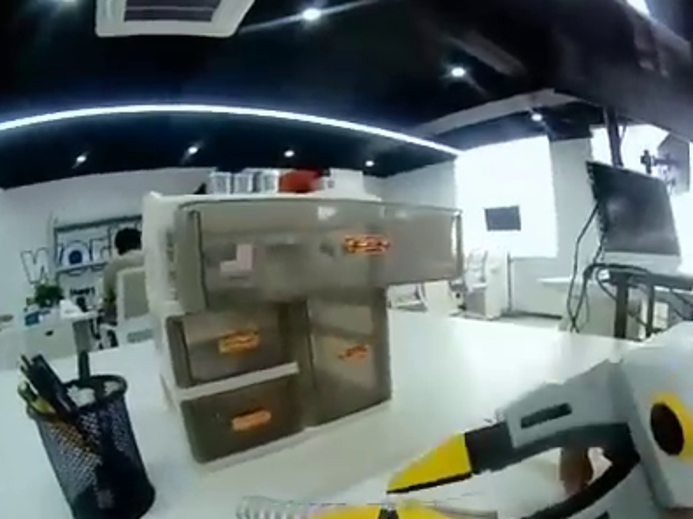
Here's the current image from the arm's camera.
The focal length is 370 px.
[INFO] sensor-to-point at (425, 13) distance (m): 2.63
[INFO] the point at (92, 249) observed depth (m): 4.29
[INFO] the point at (483, 334) range from camera (m): 0.72
[INFO] camera range to the point at (106, 144) (m): 4.05
[INFO] real distance the point at (551, 342) to the point at (106, 144) (m): 5.31
[INFO] the point at (353, 170) farther than the point at (448, 67) by (m): 2.49
